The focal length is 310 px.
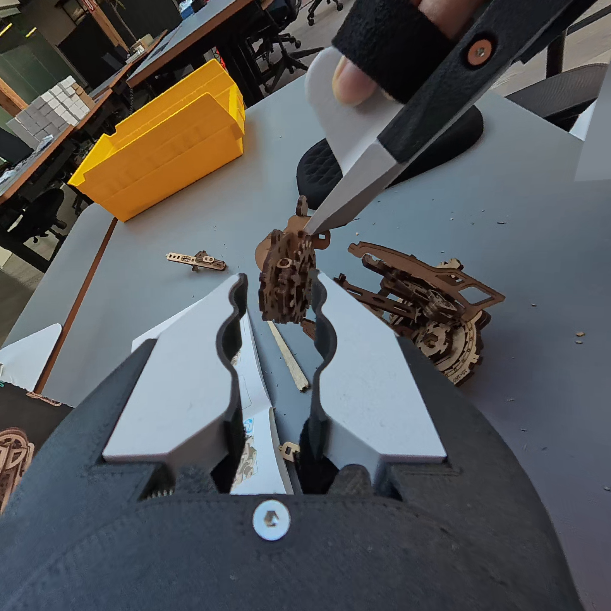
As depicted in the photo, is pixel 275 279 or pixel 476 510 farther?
pixel 275 279

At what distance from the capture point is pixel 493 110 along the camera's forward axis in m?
0.31

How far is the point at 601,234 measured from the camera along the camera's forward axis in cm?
20.4

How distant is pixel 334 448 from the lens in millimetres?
72

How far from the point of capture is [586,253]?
20.1cm

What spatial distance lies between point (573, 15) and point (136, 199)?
22.92 inches

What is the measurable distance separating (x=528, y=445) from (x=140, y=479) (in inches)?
6.84

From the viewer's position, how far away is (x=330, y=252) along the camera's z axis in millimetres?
290

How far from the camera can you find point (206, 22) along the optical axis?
126.0 centimetres

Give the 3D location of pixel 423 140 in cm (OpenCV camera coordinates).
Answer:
(4.1, -5.8, 11.3)

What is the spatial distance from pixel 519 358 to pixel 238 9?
1.69 metres

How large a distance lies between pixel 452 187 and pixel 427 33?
0.642ft

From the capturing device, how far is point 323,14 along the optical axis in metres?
3.93

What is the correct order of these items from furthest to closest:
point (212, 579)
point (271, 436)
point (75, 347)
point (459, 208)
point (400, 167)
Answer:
point (75, 347) > point (459, 208) > point (271, 436) > point (400, 167) > point (212, 579)

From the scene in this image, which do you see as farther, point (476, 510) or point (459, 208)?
point (459, 208)

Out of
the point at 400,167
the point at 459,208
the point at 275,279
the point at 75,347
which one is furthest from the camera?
the point at 75,347

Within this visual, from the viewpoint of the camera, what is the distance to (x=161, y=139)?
1.493 ft

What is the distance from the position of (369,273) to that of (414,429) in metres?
0.20

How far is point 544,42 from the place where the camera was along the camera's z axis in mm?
108

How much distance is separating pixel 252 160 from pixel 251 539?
1.675 feet

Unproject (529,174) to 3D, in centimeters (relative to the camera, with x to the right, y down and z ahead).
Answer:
(16.9, -10.0, 25.2)

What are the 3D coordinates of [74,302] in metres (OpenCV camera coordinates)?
(-0.357, -0.005, 0.452)

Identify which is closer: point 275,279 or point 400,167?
point 400,167
